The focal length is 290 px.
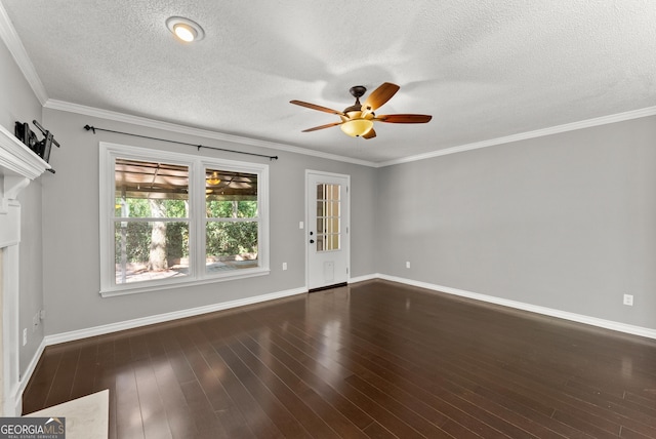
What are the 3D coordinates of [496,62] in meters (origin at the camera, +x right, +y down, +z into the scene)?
(1.29, -1.21, 2.21)

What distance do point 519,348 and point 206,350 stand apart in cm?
309

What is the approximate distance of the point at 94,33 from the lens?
1888mm

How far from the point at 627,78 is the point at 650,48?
20.2 inches

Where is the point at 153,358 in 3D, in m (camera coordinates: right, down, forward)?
(-1.61, 1.28, 2.65)

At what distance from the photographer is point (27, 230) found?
95.0 inches

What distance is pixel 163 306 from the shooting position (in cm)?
358

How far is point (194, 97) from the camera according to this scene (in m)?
2.86

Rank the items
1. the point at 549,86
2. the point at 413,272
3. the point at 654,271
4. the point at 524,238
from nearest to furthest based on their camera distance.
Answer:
the point at 549,86 → the point at 654,271 → the point at 524,238 → the point at 413,272

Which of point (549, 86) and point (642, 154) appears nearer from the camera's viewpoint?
point (549, 86)

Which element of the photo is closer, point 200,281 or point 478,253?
point 200,281

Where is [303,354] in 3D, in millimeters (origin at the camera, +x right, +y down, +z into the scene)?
(-228, 1274, 2723)

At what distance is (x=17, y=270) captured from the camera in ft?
6.45

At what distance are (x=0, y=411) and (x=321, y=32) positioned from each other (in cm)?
293

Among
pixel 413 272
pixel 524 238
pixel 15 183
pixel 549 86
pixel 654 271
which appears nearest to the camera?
pixel 15 183

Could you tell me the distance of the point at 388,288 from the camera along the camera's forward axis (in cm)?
520

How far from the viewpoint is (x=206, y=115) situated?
331cm

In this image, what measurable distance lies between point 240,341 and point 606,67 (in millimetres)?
4038

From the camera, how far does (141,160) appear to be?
3471mm

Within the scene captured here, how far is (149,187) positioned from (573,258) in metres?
5.37

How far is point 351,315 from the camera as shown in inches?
150

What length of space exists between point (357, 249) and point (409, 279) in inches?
45.0

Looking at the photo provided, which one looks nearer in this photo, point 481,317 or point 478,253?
point 481,317
